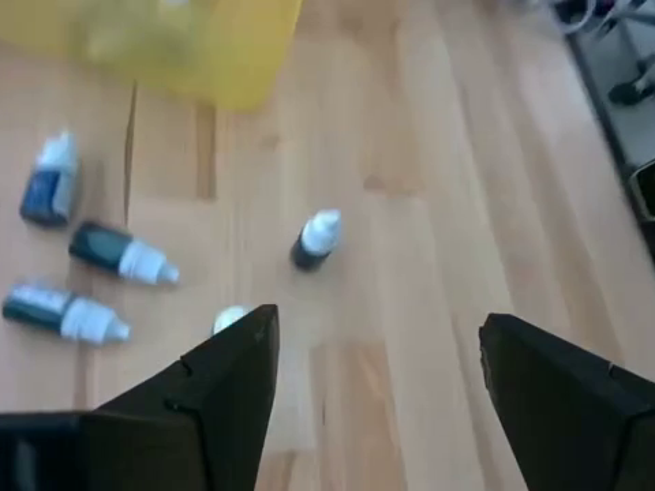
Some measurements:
1. Camera distance of the surface at 472,190 in inches? Leave out the unit.
11.8
2. Tell me if the surface at 187,149 is beyond 20 in from the camera.
No
3. Quick one: depth of the surface at 635,236 in inches? Leave out the unit.
12.9
4. Guess how far the surface at 560,19 is from the lens. (in inches) Leave out the unit.
16.1
